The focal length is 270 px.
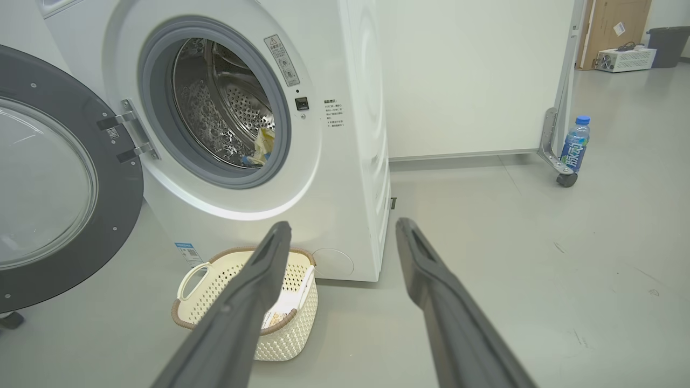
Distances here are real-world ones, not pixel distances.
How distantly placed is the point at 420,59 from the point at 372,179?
597 millimetres

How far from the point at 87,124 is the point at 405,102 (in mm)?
912

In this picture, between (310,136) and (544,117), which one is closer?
(310,136)

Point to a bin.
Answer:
(669, 46)

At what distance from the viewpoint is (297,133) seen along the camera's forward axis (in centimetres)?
49.4

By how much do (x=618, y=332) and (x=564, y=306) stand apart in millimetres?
91

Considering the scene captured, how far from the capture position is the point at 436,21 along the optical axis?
0.856 m

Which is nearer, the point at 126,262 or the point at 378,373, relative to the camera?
the point at 378,373

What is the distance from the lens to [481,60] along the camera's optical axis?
0.890 meters

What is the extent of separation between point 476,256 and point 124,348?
0.919 m

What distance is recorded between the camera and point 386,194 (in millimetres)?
793

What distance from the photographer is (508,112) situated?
3.157ft

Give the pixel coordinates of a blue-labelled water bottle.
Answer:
(574, 143)

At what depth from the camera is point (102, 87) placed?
20.36 inches

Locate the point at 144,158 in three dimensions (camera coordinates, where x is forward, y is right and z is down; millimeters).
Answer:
(602, -449, -77)

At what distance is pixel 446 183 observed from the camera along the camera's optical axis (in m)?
1.034

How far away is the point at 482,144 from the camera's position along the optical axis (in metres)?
1.035

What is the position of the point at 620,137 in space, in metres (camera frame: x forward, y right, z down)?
(1.089, 1.210, -0.235)

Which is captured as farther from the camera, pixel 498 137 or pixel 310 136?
pixel 498 137
